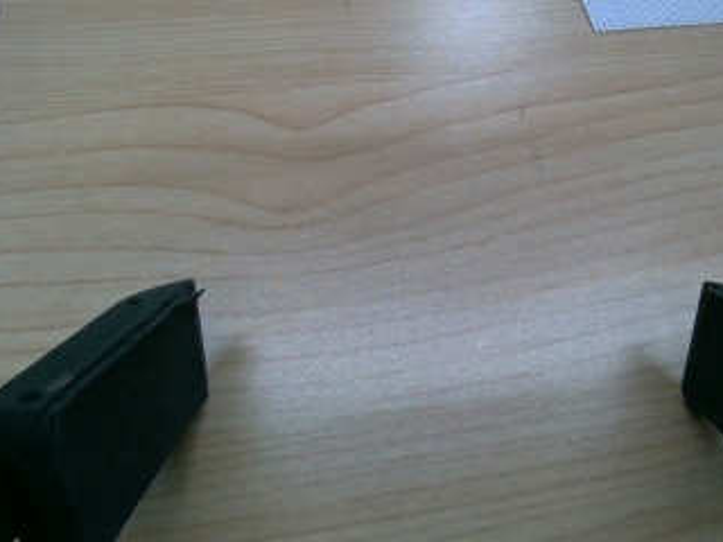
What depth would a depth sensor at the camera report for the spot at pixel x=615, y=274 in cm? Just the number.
10.3
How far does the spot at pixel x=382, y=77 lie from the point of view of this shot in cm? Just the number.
13.3
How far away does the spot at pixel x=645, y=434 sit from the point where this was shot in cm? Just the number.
8.8
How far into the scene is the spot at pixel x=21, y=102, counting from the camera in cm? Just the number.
13.8
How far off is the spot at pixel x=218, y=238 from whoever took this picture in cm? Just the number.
11.4
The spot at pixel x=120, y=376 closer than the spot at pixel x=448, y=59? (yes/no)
Yes
